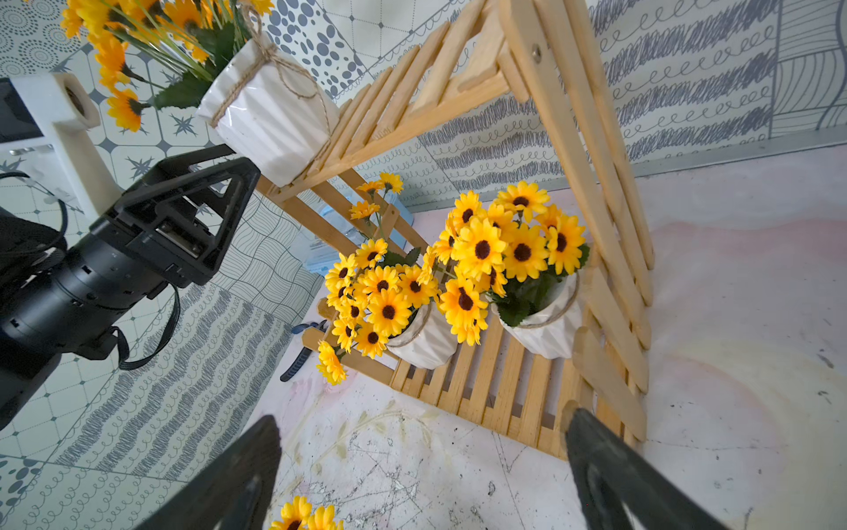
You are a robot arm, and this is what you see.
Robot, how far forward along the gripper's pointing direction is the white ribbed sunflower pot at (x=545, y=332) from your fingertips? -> About 5.6 inches.
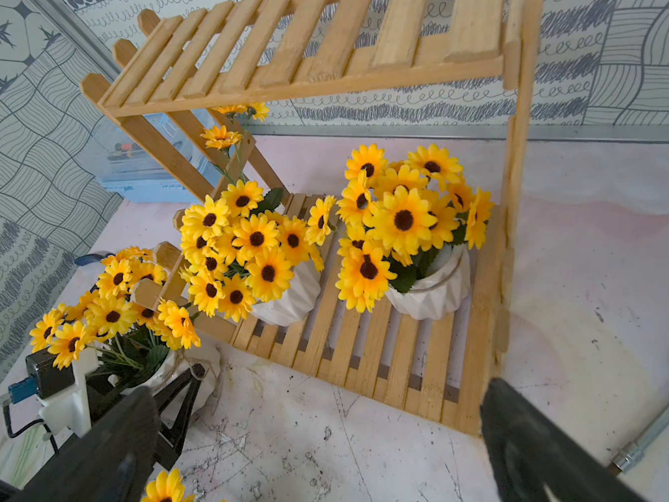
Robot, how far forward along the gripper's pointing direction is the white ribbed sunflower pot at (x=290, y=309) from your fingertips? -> About 8.5 inches.
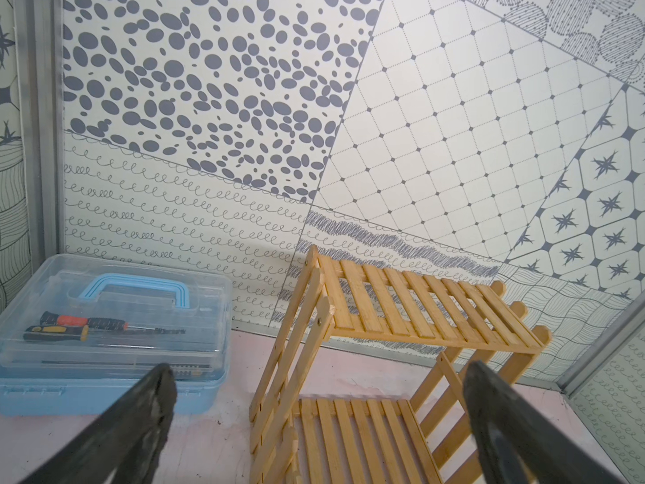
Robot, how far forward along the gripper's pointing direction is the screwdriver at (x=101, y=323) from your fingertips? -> About 8.9 inches.
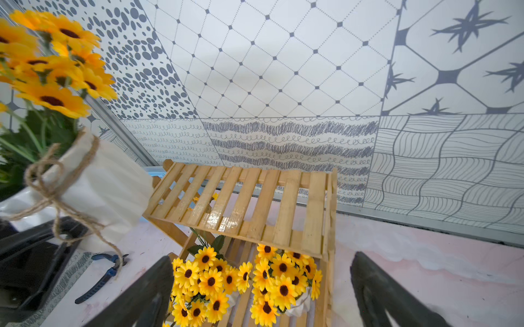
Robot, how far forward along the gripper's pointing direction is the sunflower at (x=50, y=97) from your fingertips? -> About 3.2 inches.
